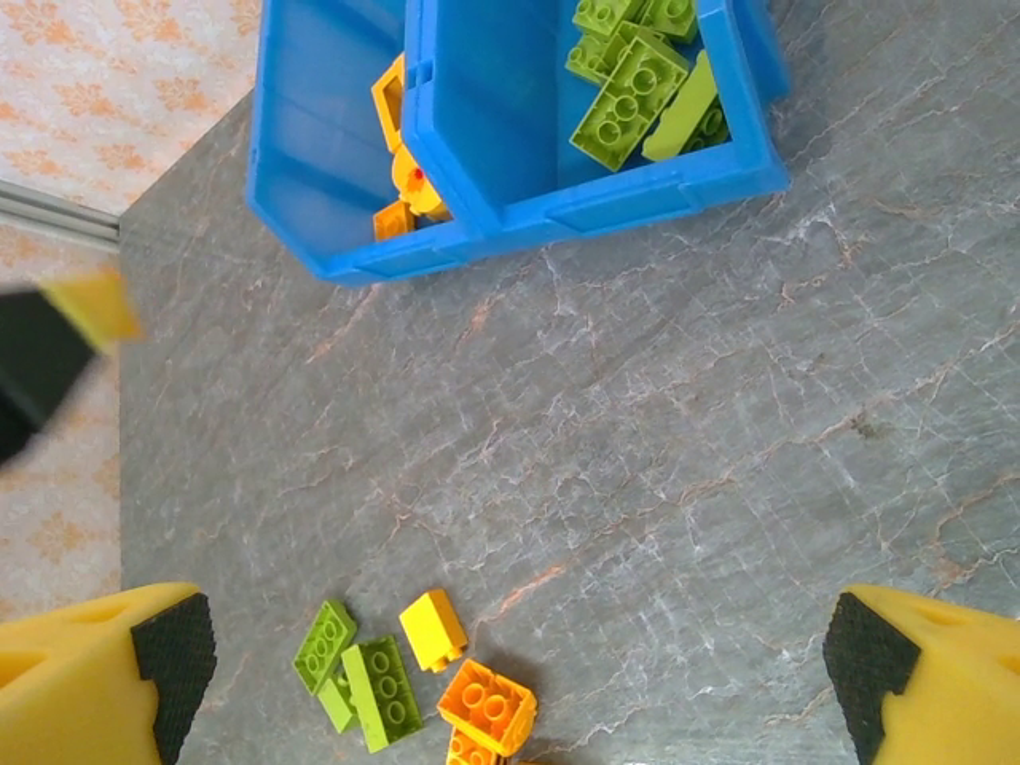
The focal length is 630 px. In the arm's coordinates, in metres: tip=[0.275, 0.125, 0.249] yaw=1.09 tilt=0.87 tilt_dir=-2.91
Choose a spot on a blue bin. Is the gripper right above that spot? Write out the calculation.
Blue bin: pixel (494, 104)
Spot straight below the gripper: (838, 524)
Offset right in the image ≈ -0.139 m
Offset up in the image ≈ 0.221 m
Image right, in the arm's axes = (cos(yaw), sin(yaw)) = (cos(1.09), sin(1.09)) = (0.462, 0.887)
Image up, in the arm's axes = (-sin(yaw), cos(yaw)) = (-0.887, 0.462)
Move = offset right · image right + offset up · image up = -0.139 · (0.462, 0.887) + 0.221 · (-0.887, 0.462) = (-0.260, -0.021) m
Target = tip + move = (0.275, 0.125) + (-0.260, -0.021) = (0.015, 0.104) m
Distance to move = √((-0.260)² + (-0.021)²) = 0.261 m
Lined up (within 0.02 m)? 0.261 ≥ 0.02, so no
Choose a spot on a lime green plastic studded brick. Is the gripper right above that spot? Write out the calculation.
Lime green plastic studded brick: pixel (373, 668)
Spot straight below the gripper: (838, 524)
Offset right in the image ≈ -0.276 m
Offset up in the image ≈ -0.101 m
Image right, in the arm's axes = (cos(yaw), sin(yaw)) = (cos(1.09), sin(1.09)) = (0.462, 0.887)
Image up, in the arm's axes = (-sin(yaw), cos(yaw)) = (-0.887, 0.462)
Move = offset right · image right + offset up · image up = -0.276 · (0.462, 0.887) + (-0.101) · (-0.887, 0.462) = (-0.038, -0.291) m
Target = tip + move = (0.275, 0.125) + (-0.038, -0.291) = (0.237, -0.166) m
Distance to move = √((-0.038)² + (-0.291)²) = 0.293 m
Lined up (within 0.02 m)? 0.293 ≥ 0.02, so no
